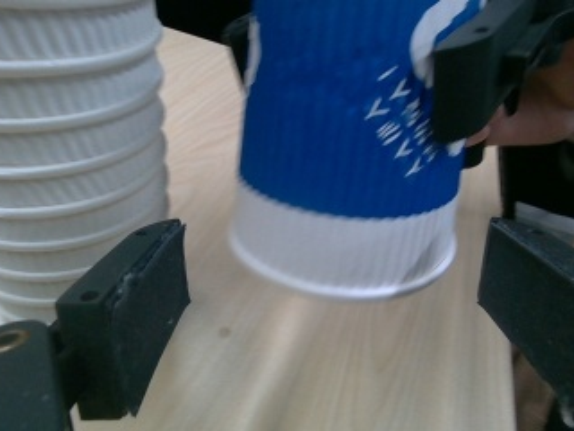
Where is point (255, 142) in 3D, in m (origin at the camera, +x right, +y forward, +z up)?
(-0.008, 0.103, 0.019)

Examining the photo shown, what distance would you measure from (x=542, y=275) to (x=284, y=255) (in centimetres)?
6.0

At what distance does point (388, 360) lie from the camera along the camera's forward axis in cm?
20.5

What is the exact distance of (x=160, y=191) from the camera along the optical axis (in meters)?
0.156

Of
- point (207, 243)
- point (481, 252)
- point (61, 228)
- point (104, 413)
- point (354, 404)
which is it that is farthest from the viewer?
point (481, 252)

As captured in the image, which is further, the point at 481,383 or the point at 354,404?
the point at 481,383

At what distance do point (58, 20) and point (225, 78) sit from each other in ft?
1.263

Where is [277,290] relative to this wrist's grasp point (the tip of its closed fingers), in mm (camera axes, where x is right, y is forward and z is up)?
(-19, 117, -37)

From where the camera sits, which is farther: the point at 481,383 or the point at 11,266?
the point at 481,383

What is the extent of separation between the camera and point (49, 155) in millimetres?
109

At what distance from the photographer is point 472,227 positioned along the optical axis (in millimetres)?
316

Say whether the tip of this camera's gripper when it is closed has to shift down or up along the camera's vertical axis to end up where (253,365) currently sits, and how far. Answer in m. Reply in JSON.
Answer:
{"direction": "down", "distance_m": 0.067}

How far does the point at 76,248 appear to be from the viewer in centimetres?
13.3

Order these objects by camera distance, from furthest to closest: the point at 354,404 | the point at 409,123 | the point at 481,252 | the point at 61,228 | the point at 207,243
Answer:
the point at 481,252 → the point at 207,243 → the point at 354,404 → the point at 61,228 → the point at 409,123

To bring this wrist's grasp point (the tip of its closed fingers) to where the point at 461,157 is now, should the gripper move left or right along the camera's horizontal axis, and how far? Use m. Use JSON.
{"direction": "right", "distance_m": 0.035}

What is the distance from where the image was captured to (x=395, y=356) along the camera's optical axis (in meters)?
0.208

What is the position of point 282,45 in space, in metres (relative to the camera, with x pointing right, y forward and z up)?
(-0.001, 0.090, 0.039)

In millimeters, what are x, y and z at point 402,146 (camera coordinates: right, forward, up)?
(27, 91, 16)

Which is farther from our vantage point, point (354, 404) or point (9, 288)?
point (354, 404)

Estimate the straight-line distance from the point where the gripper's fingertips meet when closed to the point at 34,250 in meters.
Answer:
0.096

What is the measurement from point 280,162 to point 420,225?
4.0 cm

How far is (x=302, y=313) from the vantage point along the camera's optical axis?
0.720 feet

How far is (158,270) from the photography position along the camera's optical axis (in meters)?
0.080

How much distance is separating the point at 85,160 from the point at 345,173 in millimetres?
77

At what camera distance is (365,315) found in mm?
226

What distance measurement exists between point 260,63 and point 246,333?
0.146 metres

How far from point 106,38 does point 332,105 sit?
0.063 m
